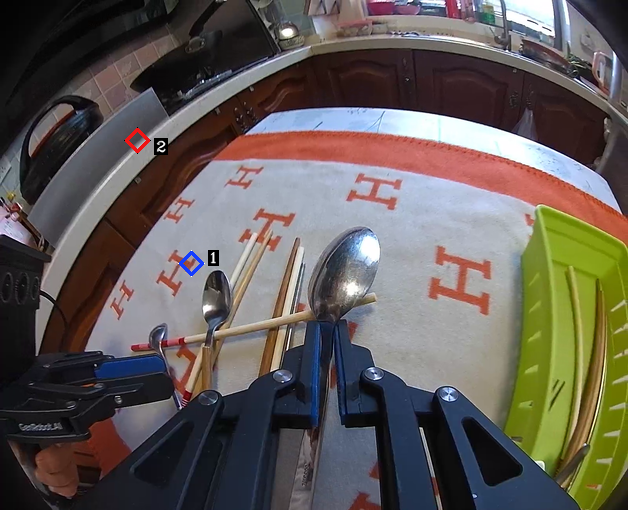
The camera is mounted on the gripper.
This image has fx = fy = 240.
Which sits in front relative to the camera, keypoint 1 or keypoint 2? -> keypoint 1
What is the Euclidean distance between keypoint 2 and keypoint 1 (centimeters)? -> 35.6
